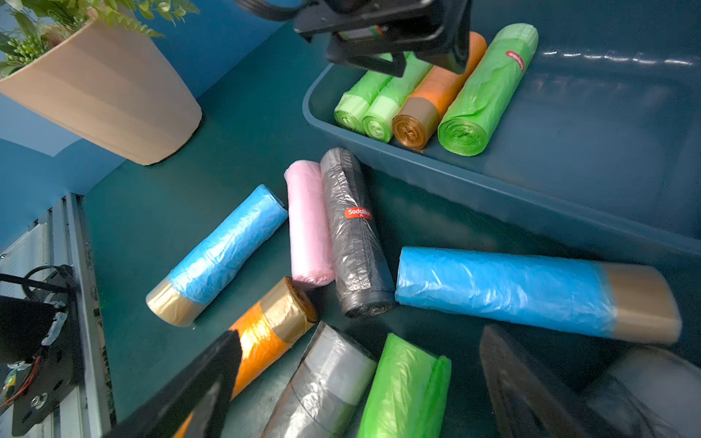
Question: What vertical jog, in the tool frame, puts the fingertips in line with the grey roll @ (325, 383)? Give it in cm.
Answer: 8.1 centimetres down.

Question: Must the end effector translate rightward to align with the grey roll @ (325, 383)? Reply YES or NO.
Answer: NO.

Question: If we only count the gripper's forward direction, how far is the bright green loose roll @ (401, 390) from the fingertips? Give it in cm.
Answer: 2.7 centimetres.

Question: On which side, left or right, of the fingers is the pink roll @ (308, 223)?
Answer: Left.

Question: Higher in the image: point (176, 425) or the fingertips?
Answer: The fingertips.

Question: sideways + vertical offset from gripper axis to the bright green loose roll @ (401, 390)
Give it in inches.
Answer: 1.1 inches right, 2.9 inches down.

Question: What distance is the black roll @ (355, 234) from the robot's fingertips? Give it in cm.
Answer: 12.0 centimetres.

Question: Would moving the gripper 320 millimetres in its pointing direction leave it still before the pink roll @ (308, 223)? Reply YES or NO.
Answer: NO.

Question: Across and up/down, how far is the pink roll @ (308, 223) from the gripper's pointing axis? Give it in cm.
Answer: 4.6 centimetres left, 3.2 centimetres down.

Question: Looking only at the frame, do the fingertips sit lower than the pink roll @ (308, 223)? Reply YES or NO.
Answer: YES.

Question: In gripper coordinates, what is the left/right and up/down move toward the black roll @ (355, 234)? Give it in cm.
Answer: 0.1 centimetres left, 2.4 centimetres down.

